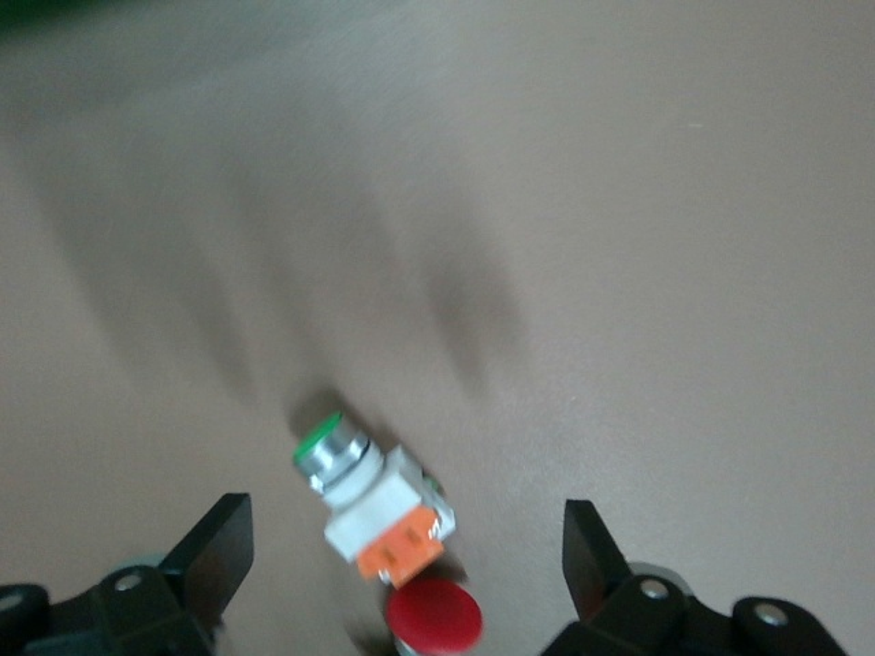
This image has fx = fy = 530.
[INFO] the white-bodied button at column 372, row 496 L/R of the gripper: Left
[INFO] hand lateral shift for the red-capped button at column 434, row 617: 0.007 m to the right
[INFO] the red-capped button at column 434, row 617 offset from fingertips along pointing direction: 0.037 m
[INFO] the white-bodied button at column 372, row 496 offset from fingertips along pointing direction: 0.025 m
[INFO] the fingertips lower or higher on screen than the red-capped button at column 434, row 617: Higher
